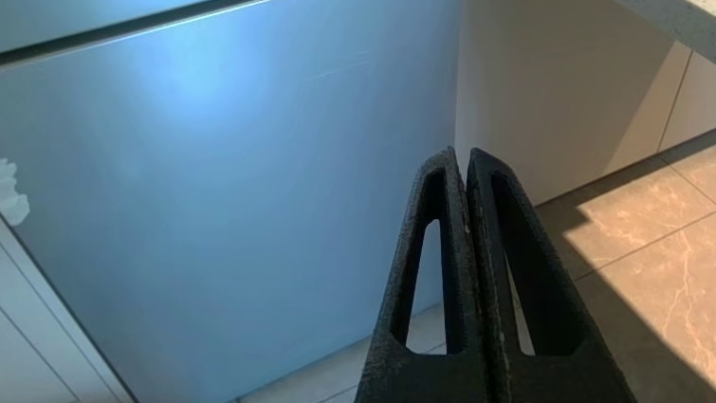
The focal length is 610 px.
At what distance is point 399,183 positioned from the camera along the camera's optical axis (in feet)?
3.316

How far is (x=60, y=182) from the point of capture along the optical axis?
764 mm

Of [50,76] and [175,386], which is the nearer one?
[50,76]

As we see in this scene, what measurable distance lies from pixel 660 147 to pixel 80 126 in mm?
1278

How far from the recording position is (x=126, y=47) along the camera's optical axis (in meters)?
0.688

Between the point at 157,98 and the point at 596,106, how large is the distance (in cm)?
88.4

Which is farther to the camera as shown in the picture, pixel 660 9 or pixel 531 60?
pixel 531 60

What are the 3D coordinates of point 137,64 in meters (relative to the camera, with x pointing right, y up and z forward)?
(-0.242, 0.154, 0.706)

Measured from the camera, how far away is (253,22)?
728 mm

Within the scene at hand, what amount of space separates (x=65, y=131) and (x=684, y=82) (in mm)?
1234

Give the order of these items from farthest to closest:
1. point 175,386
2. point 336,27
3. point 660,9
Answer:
point 175,386, point 336,27, point 660,9

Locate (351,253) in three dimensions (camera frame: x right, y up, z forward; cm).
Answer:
(-1.0, -8.8, 108.3)

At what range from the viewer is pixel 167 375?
109.2 cm

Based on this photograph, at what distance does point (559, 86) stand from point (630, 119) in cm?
28.2

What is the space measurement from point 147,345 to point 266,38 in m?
0.548

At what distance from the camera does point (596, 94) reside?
3.981ft

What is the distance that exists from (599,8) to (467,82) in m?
0.290

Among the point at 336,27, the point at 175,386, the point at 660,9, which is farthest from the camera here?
the point at 175,386

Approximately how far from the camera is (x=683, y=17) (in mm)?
546

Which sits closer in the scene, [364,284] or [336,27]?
[336,27]

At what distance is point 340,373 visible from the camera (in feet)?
4.143

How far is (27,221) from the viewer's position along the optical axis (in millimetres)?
780

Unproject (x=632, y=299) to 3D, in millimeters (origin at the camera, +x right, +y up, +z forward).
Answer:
(597, -212, 1309)
